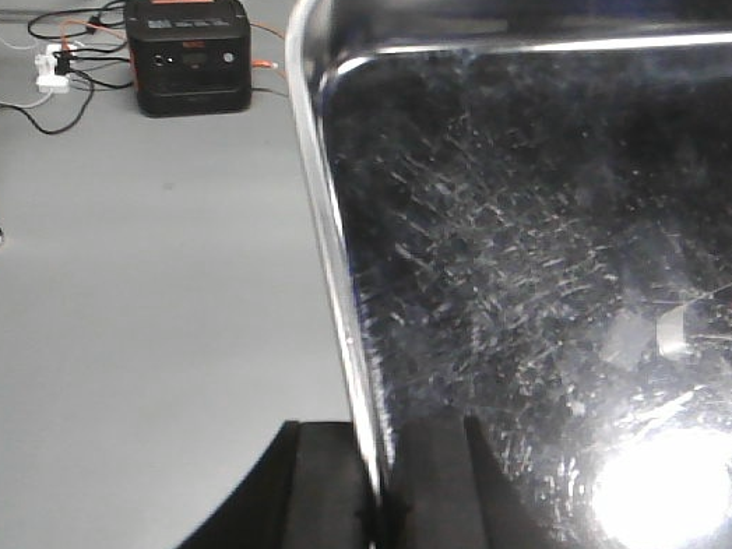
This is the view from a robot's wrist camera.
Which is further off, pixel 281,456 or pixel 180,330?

Pixel 180,330

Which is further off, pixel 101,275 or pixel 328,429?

Pixel 101,275

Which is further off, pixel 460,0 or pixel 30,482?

Pixel 30,482

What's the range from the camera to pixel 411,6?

8.2 in

